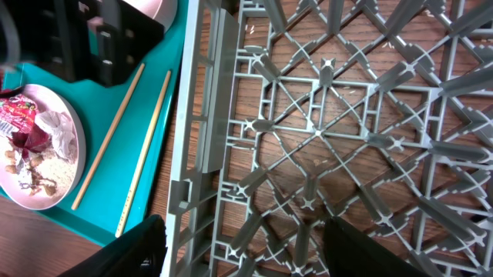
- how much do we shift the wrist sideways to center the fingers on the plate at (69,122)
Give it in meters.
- left by 0.248 meters
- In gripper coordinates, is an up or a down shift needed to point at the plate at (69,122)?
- down
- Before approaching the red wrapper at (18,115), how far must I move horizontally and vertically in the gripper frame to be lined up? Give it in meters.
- left by 0.334 meters, then down by 0.051 meters
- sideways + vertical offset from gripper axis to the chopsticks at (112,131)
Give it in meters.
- left by 0.184 meters, then down by 0.065 meters
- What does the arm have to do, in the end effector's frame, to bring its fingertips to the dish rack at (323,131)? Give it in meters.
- right by 0.080 meters, then down by 0.030 meters, then forward by 0.164 meters
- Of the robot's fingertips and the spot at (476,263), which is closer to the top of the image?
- the robot's fingertips
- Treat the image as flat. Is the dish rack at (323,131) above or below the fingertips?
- above
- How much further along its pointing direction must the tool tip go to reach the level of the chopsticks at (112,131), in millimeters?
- 242 millimeters
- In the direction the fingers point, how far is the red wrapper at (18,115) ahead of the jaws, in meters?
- 0.271 meters
